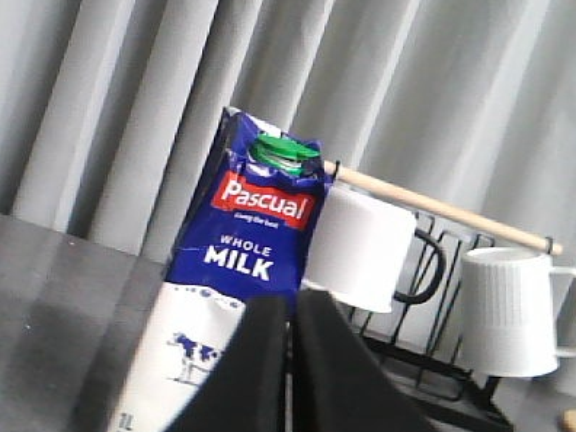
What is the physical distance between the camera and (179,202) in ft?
2.600

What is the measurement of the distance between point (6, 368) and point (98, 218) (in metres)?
0.346

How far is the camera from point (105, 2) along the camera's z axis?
0.726m

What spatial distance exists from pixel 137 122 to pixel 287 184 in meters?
0.430

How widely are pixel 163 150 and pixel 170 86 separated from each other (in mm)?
70

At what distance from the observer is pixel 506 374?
24.23 inches

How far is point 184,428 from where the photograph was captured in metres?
0.078

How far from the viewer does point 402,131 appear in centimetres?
82.7

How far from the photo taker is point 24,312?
54.3 centimetres

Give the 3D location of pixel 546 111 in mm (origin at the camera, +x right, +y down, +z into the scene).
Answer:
(295, -120, 806)

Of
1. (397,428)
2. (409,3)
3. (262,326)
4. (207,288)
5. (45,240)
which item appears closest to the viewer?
(397,428)

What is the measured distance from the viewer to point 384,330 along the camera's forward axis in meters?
0.771

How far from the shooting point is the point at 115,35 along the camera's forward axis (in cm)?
73.8

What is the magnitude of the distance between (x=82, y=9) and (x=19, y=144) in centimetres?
16.3

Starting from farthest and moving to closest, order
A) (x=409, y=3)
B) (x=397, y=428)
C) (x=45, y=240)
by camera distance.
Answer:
1. (x=409, y=3)
2. (x=45, y=240)
3. (x=397, y=428)

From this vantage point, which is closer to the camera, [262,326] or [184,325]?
[262,326]

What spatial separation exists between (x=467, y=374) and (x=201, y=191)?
0.468m

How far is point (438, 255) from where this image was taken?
2.026 ft

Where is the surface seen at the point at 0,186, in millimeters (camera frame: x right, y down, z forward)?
(-309, -32, 777)

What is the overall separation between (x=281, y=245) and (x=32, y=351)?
0.697ft

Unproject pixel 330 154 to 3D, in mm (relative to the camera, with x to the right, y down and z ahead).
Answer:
(49, -70, 815)

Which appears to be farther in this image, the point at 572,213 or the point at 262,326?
the point at 572,213

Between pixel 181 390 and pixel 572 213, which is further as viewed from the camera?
pixel 572 213
